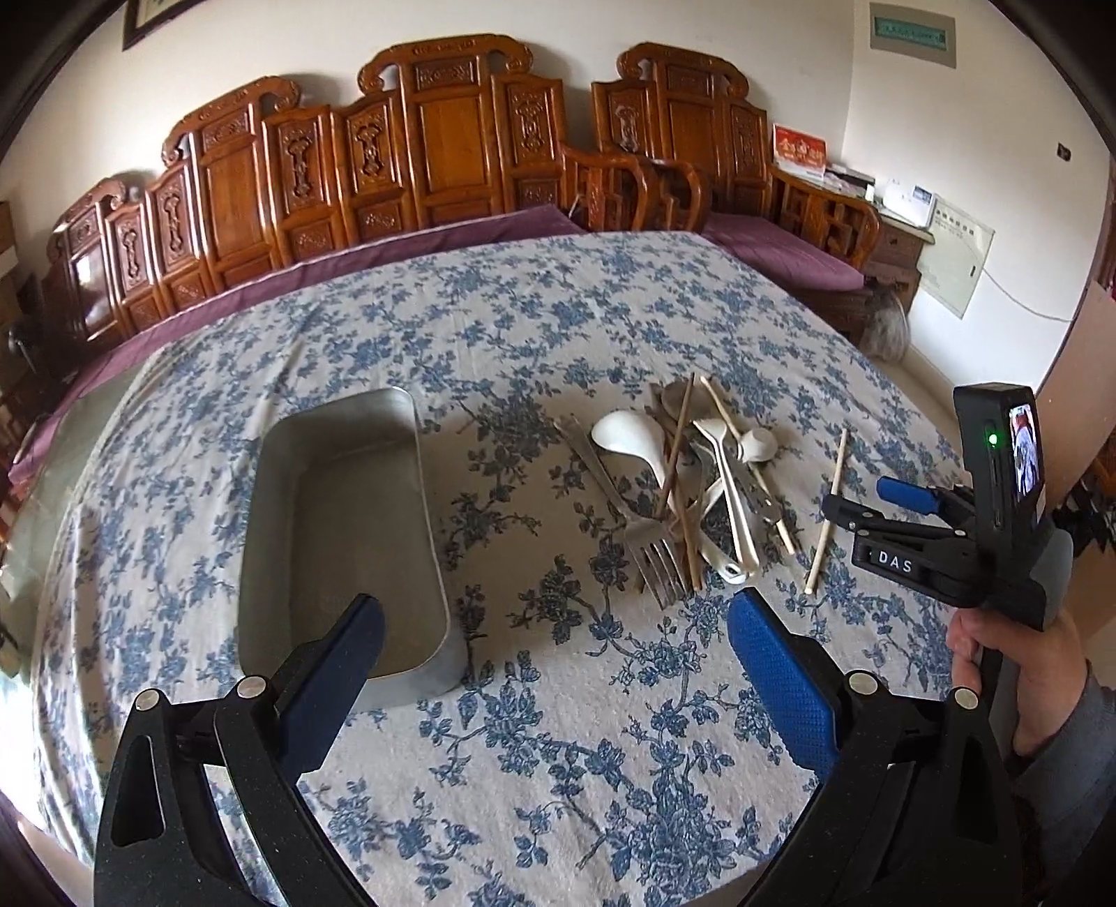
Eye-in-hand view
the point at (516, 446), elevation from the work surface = 0.0 cm
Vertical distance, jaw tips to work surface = 11.5 cm
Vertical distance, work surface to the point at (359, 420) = 3.3 cm
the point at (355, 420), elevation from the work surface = 3.3 cm
